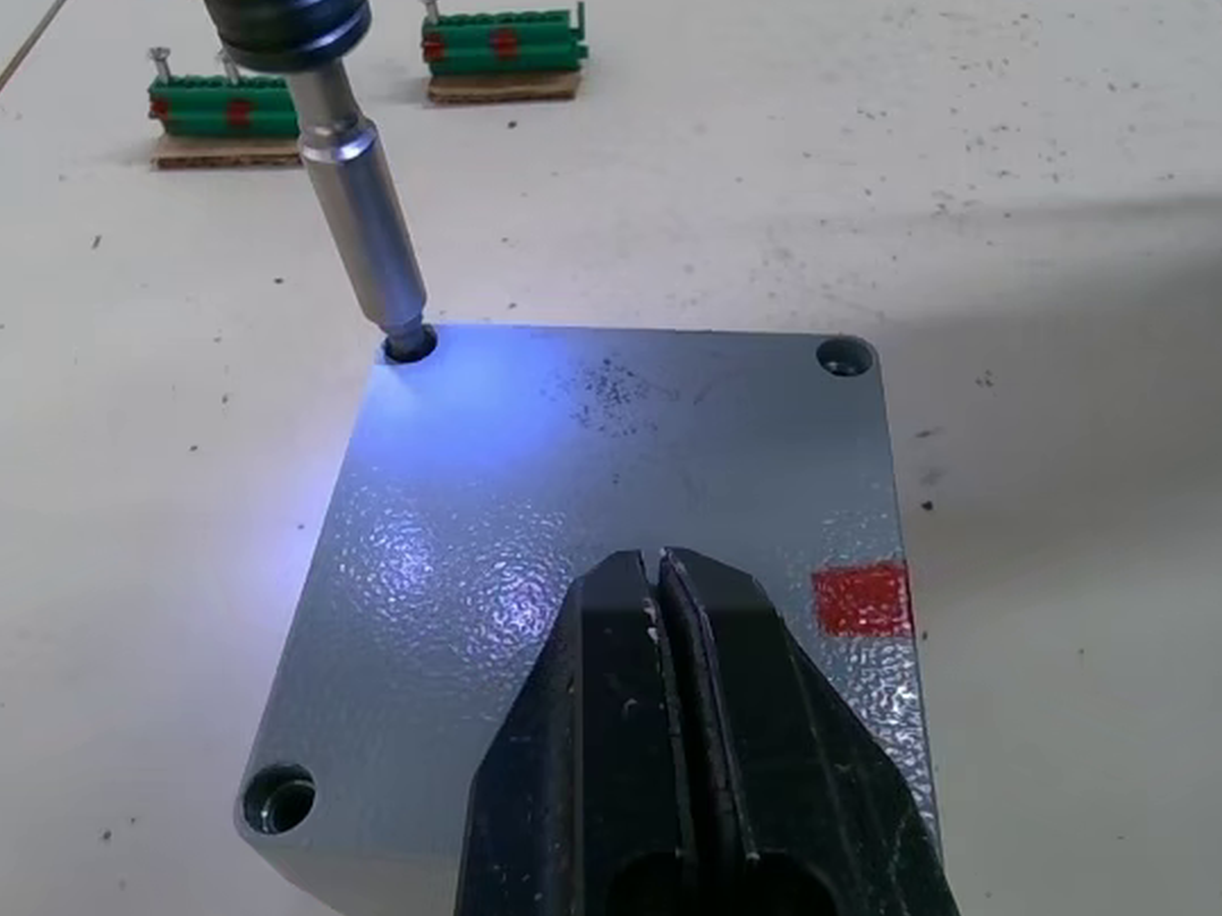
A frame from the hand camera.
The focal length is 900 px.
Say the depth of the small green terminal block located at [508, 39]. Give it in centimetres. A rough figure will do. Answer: The camera is 25 cm from the small green terminal block located at [508, 39].
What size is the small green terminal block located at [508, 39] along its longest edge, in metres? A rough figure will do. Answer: It's 0.05 m long.
